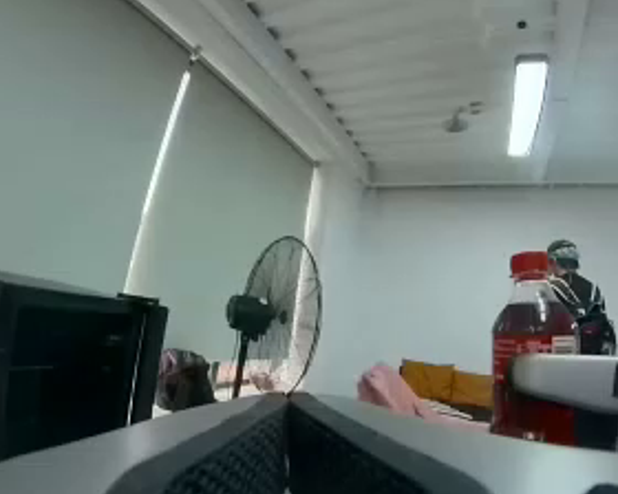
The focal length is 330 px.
Using depth, how far is pixel 224,80 from pixel 168,199? Give it in m. 0.97
Using depth, how far is pixel 80,221 from pixel 497,296? Give it in m. 3.69
Using depth, how far is pixel 398,345 from pixel 270,82? Give it in m. 2.97
How much distance separates the camera from pixel 270,82? Give it in m. 2.30
Could you check which is nearer to the camera, pixel 168,199 or pixel 80,221? pixel 80,221
What's the z-distance of pixel 285,190 from the camera? Give it in m. 2.89
I'd like the distance from the camera to pixel 497,296. Give it in m. 3.30
